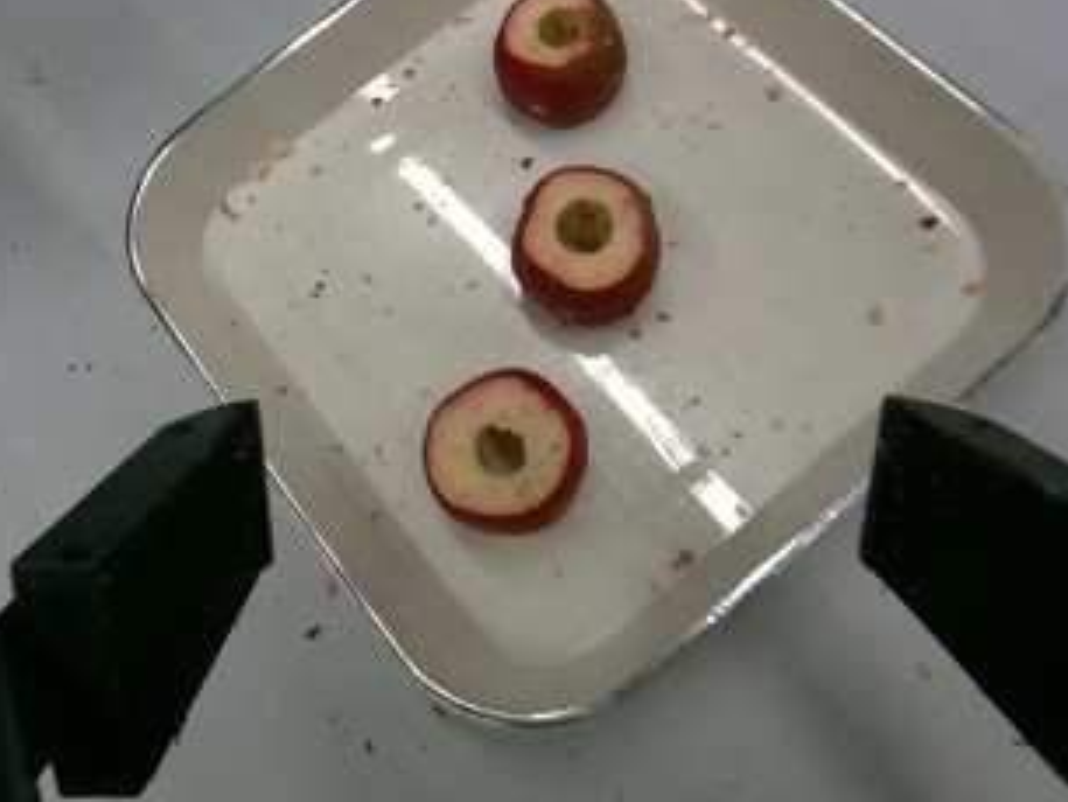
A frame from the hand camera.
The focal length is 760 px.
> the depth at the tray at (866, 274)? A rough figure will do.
In this image, the depth of the tray at (866, 274) is roughly 15 cm.
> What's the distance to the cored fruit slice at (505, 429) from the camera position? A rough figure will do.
The cored fruit slice at (505, 429) lies at roughly 14 cm from the camera.
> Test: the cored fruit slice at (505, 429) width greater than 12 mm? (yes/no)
yes
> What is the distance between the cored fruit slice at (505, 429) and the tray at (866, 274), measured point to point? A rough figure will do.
The tray at (866, 274) lies at a distance from the cored fruit slice at (505, 429) of about 8 cm.
